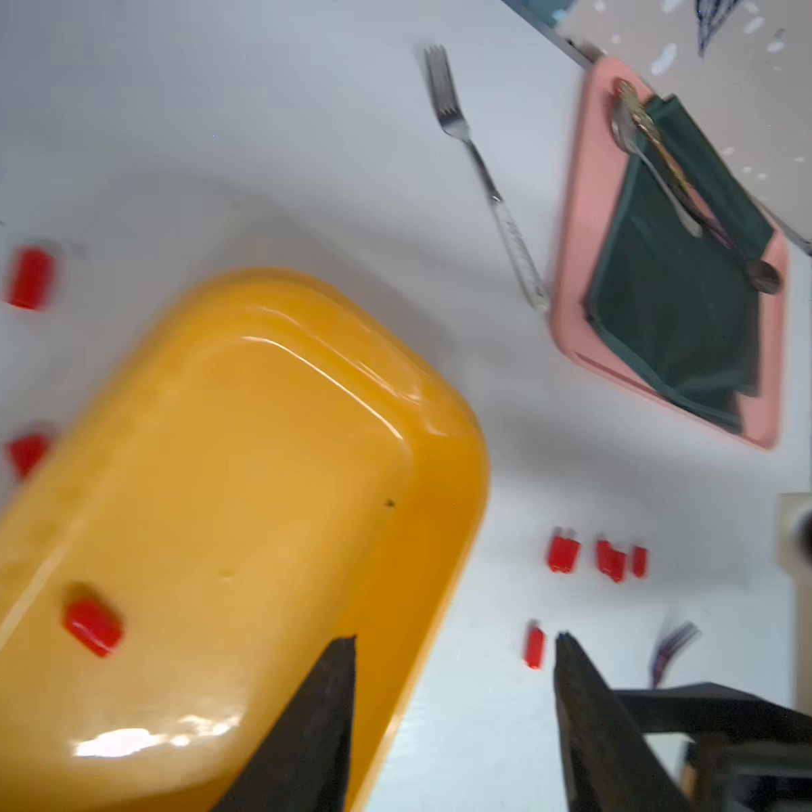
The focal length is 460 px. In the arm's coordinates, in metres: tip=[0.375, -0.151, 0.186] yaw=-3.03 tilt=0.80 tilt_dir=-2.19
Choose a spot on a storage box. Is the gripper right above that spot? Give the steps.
Storage box: at (271, 421)
Going straight down, the gripper lands at: (268, 532)
Offset right in the image ≈ 0.000 m
Offset up in the image ≈ 0.053 m
Image right, in the arm's axes = (cos(yaw), sin(yaw)) = (cos(-3.03), sin(-3.03)) = (-0.994, -0.111)
Image up, in the arm's axes = (-sin(yaw), cos(yaw)) = (0.111, -0.994)
Move = offset right × image right + offset up × image up = 0.000 × (-0.994, -0.111) + 0.053 × (0.111, -0.994) = (0.006, -0.053) m
Goal = tip + move = (0.375, -0.151) + (0.006, -0.053) = (0.381, -0.204) m
Distance to move = √(0.006² + (-0.053)²) = 0.053 m
Lined up (within 0.02 m)? 0.053 ≥ 0.02, so no
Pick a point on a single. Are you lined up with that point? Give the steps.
Single: at (533, 646)
Going straight down, the gripper lands at: (268, 532)
Offset right in the image ≈ 0.183 m
Offset up in the image ≈ -0.094 m
Image right, in the arm's axes = (cos(yaw), sin(yaw)) = (cos(-3.03), sin(-3.03)) = (-0.994, -0.111)
Image up, in the arm's axes = (-sin(yaw), cos(yaw)) = (0.111, -0.994)
Move = offset right × image right + offset up × image up = 0.183 × (-0.994, -0.111) + (-0.094) × (0.111, -0.994) = (-0.192, 0.073) m
Goal = tip + move = (0.375, -0.151) + (-0.192, 0.073) = (0.183, -0.078) m
Distance to move = √((-0.192)² + 0.073²) = 0.205 m
Lined up (within 0.02 m)? 0.205 ≥ 0.02, so no
